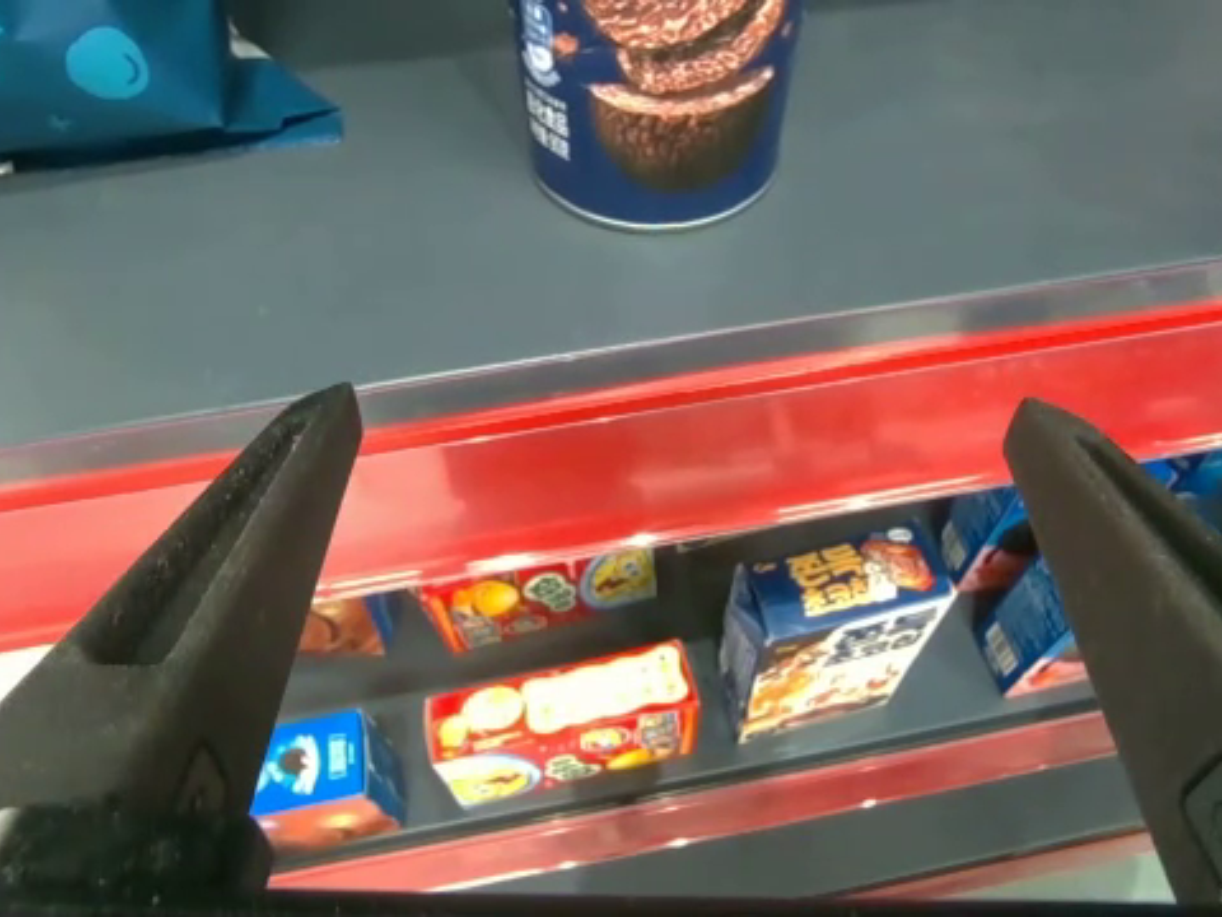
Prompt: What is the longest dimension of the red box at column 533, row 729?
Response: 14.9 centimeters, roughly.

Prompt: What's the distance between the red box at column 533, row 729 and the red shelf lip at column 714, row 813?
Response: ~14.6 centimeters

